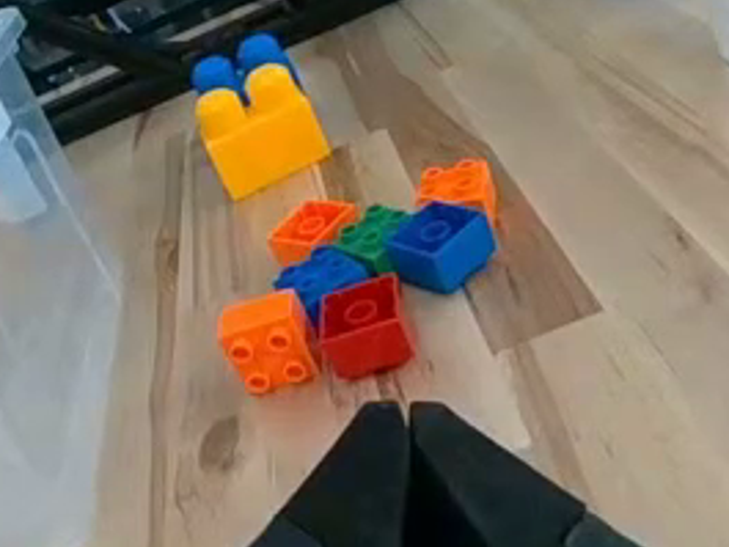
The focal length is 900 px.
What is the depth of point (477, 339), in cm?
33.9
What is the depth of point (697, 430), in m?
0.27
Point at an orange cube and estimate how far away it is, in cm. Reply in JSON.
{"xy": [262, 333], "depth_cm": 34.7}
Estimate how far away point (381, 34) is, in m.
0.66
